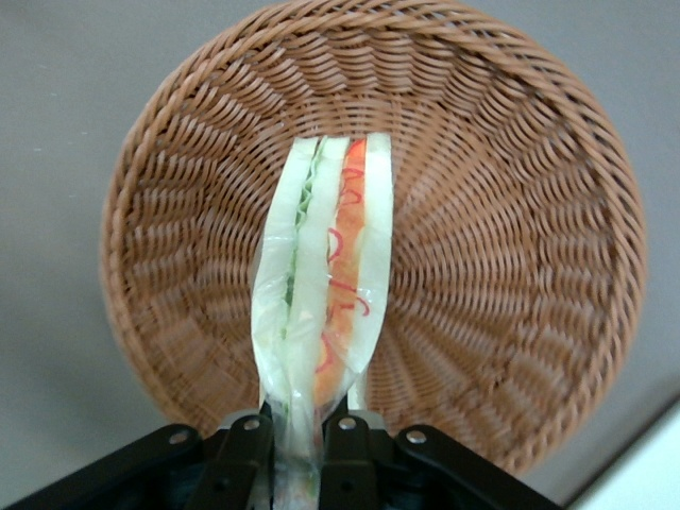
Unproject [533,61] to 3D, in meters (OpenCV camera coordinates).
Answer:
(0.087, -0.091, 0.186)

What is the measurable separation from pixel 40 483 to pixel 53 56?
0.335 m

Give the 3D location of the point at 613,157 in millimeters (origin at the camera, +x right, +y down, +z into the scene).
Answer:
(128, -48, 193)

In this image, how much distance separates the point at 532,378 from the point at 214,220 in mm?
221

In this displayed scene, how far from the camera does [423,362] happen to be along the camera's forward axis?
0.277m

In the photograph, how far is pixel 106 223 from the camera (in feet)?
0.735

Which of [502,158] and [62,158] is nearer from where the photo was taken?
[502,158]

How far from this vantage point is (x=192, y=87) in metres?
0.202

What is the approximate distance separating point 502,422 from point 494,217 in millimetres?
126

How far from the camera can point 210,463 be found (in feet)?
0.308

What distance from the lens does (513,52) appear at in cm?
18.6

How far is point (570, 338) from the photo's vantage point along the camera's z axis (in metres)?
0.235

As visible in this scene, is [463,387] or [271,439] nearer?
[271,439]

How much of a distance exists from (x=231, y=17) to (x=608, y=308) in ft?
0.881

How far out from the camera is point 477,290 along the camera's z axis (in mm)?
259

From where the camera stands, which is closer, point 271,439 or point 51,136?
point 271,439

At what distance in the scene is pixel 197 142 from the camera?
0.759 feet

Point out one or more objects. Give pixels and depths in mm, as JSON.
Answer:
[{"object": "sandwich", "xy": [324, 286], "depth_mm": 155}, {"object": "basket", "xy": [499, 245], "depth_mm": 252}]
